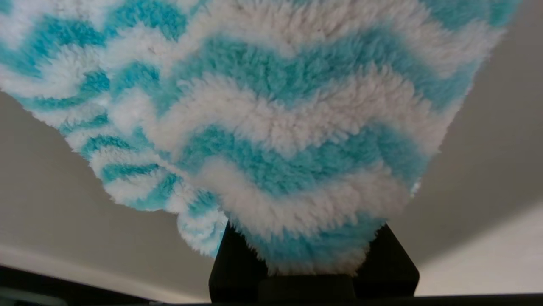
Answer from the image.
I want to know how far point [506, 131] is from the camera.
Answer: I'd estimate 4.5 inches.
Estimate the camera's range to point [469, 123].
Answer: Depth: 5.0 inches.
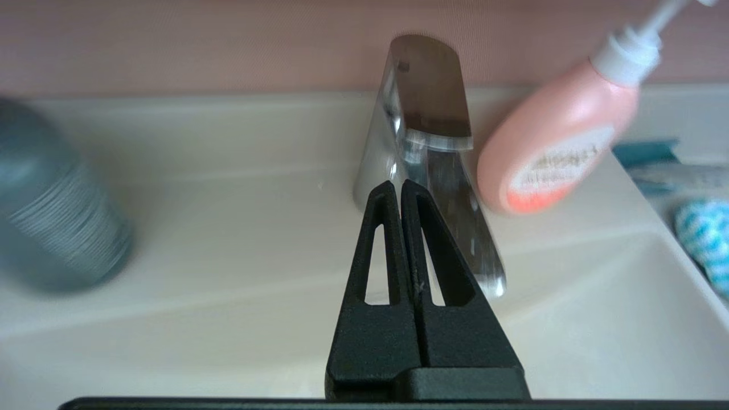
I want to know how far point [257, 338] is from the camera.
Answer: I'd estimate 13.2 inches.
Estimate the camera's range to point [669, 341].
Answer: Depth: 14.1 inches.
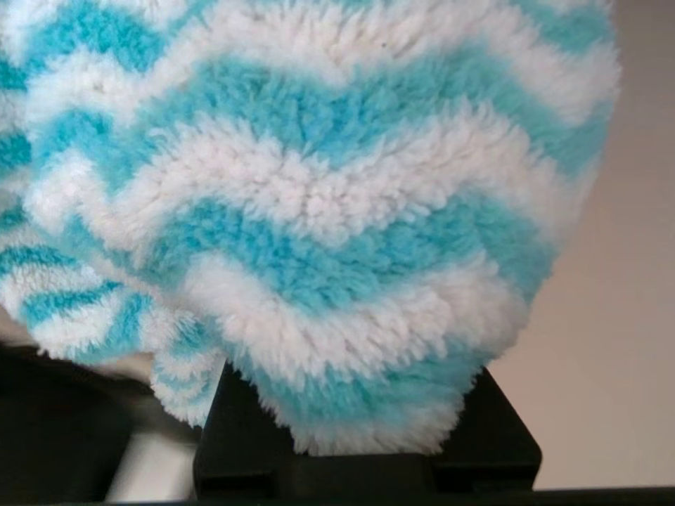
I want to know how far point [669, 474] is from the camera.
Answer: I'd estimate 14.0 inches.
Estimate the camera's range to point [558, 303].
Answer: Depth: 13.6 inches.
